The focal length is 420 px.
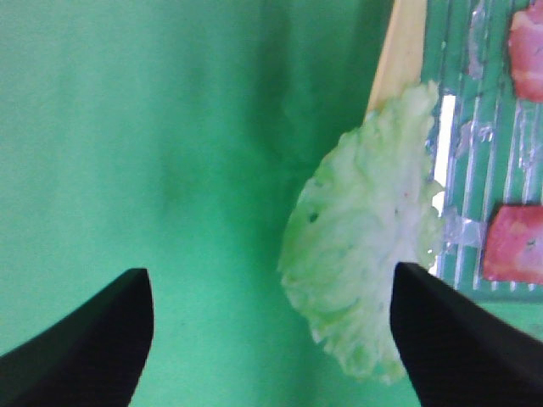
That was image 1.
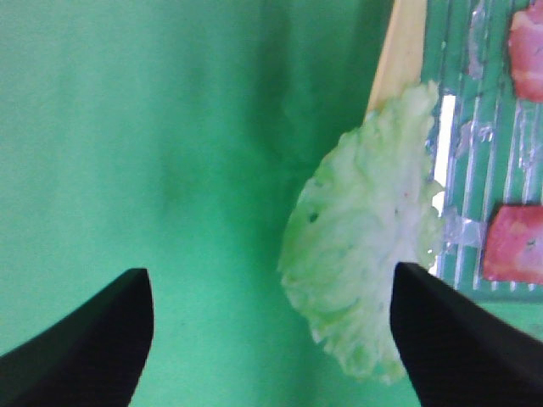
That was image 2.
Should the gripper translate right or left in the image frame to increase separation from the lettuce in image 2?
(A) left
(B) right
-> (A) left
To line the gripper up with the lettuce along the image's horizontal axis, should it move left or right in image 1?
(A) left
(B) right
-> (B) right
